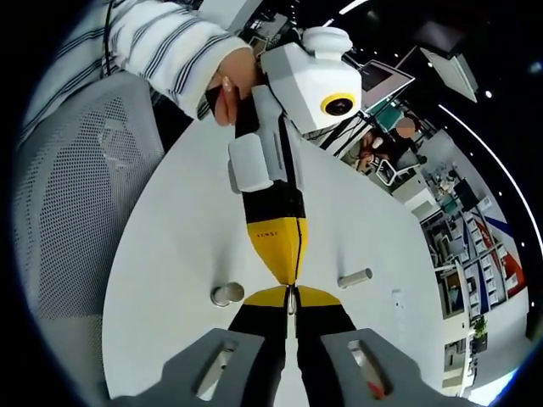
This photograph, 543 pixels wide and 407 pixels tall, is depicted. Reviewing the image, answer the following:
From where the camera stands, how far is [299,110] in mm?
121

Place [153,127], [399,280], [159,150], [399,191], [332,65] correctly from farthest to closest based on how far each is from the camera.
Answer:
[399,191]
[399,280]
[159,150]
[153,127]
[332,65]

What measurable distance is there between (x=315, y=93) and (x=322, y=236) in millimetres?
280

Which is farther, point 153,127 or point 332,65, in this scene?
point 153,127

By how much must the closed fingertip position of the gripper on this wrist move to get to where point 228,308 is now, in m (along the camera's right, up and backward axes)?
(-0.070, -0.060, -0.064)

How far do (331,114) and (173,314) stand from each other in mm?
253

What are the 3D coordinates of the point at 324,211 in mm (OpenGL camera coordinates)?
(90, -7, -386)

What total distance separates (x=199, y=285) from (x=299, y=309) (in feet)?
0.515

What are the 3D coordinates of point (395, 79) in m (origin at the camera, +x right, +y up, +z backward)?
(0.398, 0.456, -0.420)

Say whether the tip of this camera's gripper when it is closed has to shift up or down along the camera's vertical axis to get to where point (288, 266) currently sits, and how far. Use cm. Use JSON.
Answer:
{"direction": "up", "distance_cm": 2.7}

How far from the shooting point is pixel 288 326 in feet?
0.696

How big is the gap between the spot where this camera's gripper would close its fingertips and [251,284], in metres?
0.115

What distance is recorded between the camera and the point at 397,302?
365 millimetres

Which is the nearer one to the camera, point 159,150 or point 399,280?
point 159,150

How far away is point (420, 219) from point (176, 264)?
405.5 centimetres

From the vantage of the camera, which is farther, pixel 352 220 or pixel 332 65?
pixel 352 220

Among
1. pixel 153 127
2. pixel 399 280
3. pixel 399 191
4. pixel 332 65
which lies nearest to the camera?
pixel 332 65

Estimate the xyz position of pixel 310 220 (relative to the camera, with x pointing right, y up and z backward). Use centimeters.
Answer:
(5.4, -2.4, -34.8)

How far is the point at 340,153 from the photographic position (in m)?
1.941

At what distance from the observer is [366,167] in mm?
2004

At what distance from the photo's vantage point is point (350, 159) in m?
2.126

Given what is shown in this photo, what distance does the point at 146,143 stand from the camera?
0.675 ft

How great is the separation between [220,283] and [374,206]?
532mm

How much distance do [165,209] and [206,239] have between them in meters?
0.073

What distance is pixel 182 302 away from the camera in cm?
16.4

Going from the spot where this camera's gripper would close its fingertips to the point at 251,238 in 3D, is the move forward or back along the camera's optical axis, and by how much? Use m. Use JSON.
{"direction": "back", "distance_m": 0.019}

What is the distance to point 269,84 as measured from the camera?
0.097 metres
